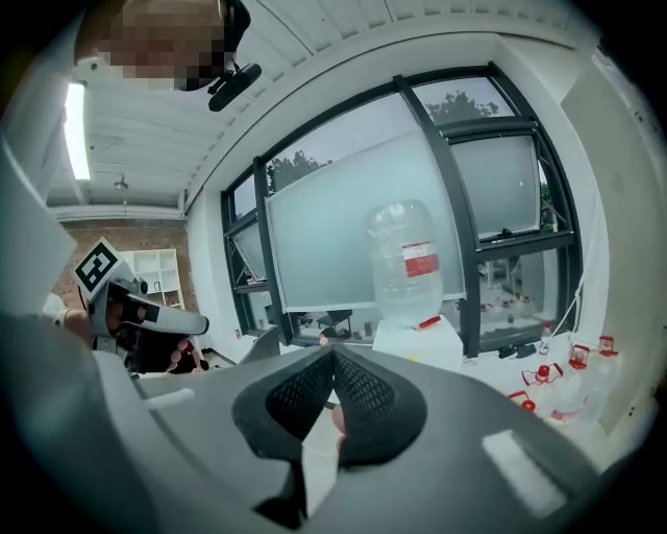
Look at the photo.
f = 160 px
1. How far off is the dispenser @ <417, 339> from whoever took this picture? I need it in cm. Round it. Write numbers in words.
Forty-six centimetres.
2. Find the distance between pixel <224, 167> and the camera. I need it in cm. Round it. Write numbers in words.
One hundred fifty-five centimetres.
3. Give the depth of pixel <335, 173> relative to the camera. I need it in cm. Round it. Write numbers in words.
One hundred twenty centimetres.
